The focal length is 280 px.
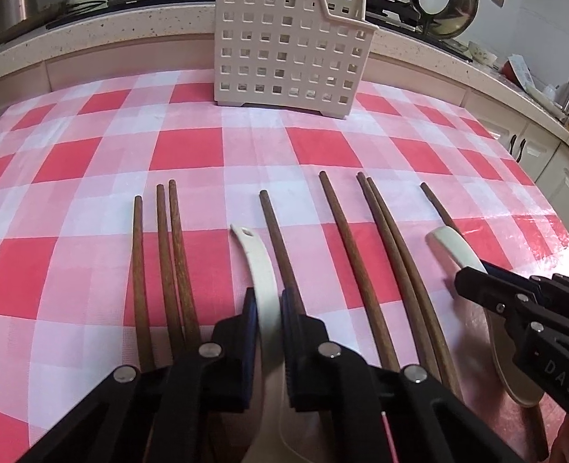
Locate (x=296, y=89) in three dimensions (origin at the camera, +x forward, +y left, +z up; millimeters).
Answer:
(251, -13, 139)

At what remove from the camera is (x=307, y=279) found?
14.7 centimetres

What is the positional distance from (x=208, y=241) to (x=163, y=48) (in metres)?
0.298

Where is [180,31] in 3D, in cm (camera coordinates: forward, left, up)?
(26.1, 12.5, 24.6)

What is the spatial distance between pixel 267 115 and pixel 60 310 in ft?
0.770

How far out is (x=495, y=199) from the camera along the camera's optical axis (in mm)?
238

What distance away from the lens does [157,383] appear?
0.065m

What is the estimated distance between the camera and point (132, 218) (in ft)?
0.503

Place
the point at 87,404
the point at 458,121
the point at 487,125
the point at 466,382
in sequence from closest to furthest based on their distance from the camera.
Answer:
the point at 87,404 < the point at 466,382 < the point at 458,121 < the point at 487,125

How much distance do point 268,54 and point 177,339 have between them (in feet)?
0.780

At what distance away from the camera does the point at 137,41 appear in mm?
261

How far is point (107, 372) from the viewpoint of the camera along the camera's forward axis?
9.6cm

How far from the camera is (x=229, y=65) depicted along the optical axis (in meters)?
0.223

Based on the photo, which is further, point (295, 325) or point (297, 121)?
point (297, 121)

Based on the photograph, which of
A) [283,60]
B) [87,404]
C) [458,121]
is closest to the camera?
[87,404]

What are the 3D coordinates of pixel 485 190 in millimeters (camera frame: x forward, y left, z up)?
(244, -220, 43)

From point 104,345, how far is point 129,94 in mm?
281

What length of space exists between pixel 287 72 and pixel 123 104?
179mm

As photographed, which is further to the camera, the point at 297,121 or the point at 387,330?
the point at 297,121

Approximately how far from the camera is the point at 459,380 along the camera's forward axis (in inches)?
4.61

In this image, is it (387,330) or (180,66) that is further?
(180,66)

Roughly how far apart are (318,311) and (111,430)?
0.109 m

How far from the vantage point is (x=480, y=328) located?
0.140m
